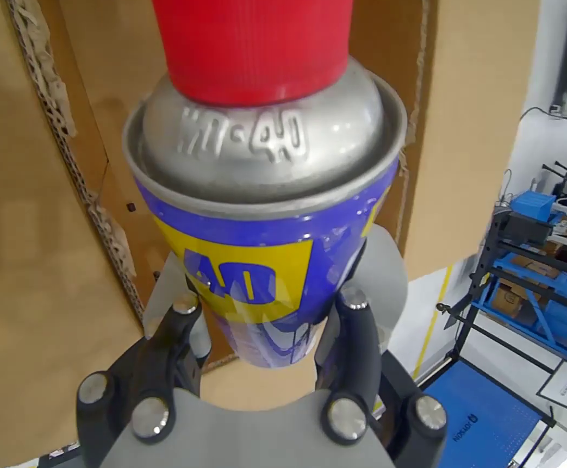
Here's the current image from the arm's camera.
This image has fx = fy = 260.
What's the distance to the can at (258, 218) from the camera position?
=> 5.1 centimetres
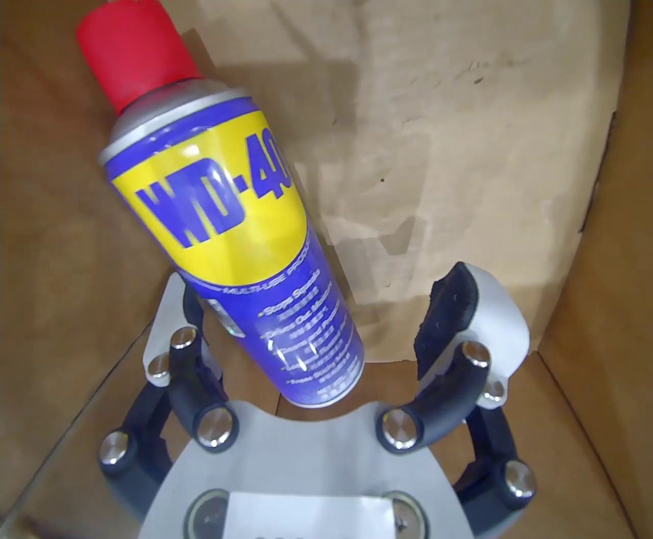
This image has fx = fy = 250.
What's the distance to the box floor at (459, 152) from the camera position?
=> 11.4 centimetres
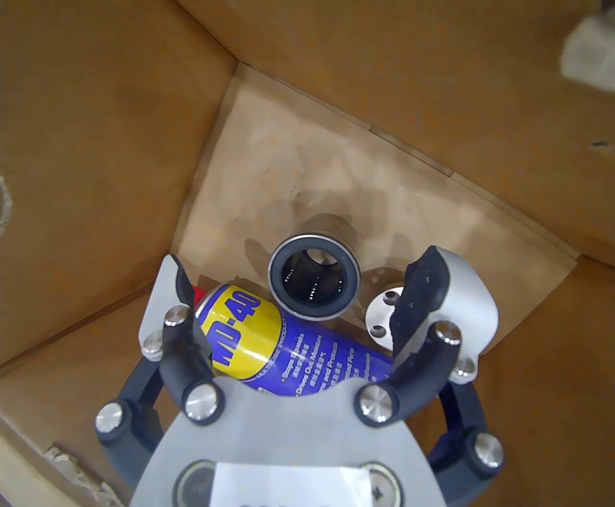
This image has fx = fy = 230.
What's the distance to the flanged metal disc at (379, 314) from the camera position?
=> 16.8 centimetres
